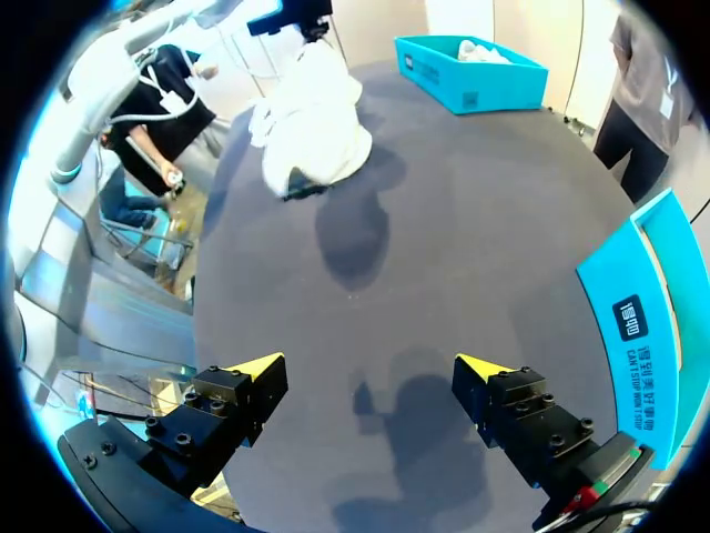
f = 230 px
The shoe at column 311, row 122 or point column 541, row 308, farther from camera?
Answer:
Point column 541, row 308 is farther.
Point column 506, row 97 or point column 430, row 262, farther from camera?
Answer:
Point column 506, row 97, I'd say.
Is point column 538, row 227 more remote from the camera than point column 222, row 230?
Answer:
no
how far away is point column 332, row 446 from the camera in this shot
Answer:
I'd say 235 millimetres.
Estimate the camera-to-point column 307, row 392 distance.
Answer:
I'd say 268 millimetres.
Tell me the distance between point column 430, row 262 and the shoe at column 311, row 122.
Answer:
I'd say 222 millimetres.
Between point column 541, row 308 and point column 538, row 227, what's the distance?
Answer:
It's about 129 millimetres.
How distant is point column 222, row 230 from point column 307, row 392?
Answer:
The distance is about 368 millimetres.
